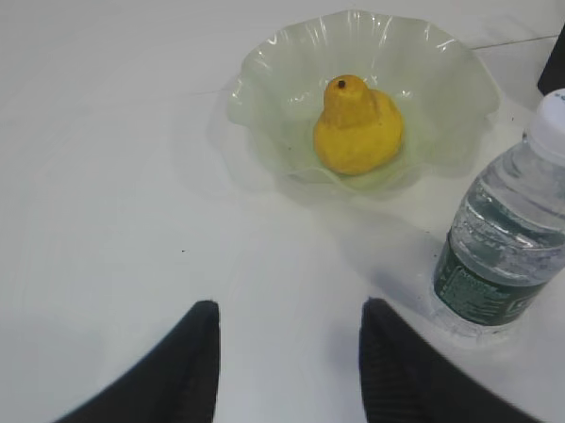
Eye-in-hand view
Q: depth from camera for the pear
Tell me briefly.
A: Roughly 36.0 cm from the viewpoint.
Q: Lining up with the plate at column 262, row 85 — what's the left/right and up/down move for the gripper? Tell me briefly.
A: I'd say 2.2 cm left and 2.7 cm up.
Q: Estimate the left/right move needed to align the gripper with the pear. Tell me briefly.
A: Roughly 5.6 cm right for the pear.
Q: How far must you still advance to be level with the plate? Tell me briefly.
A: Something like 34.4 cm.
